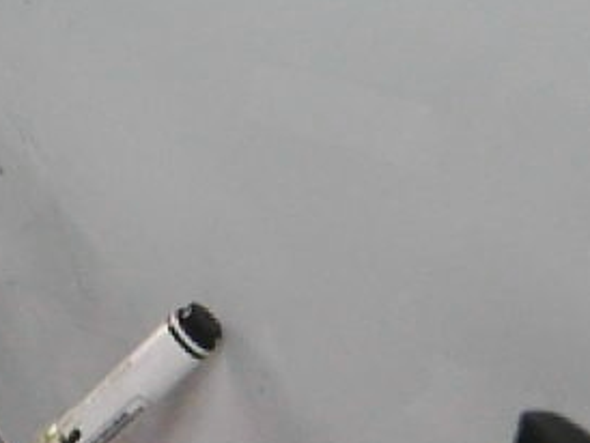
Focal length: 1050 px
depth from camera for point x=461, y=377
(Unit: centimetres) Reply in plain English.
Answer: Around 23.2 centimeters.
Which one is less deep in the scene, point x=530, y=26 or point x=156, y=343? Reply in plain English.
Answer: Point x=530, y=26 is the nearer one.
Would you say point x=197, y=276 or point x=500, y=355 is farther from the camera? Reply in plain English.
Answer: Looks like point x=197, y=276.
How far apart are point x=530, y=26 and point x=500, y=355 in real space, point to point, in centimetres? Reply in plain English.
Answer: Straight line: 6.7 centimeters.
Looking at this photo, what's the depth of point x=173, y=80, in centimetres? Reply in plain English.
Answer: Maybe 30.1 centimeters.
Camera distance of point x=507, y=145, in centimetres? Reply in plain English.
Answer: Maybe 21.3 centimeters.
